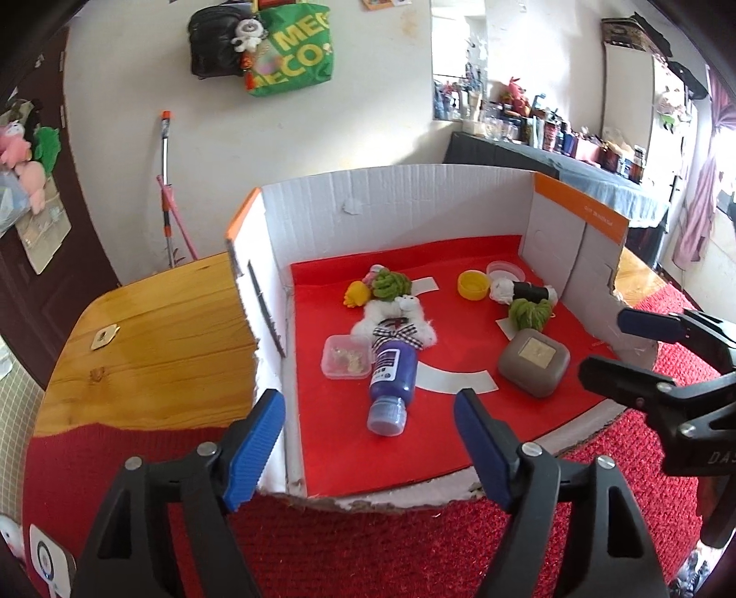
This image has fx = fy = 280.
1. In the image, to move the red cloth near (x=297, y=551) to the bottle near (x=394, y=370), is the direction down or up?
Up
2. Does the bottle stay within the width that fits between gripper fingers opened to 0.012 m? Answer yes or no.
No
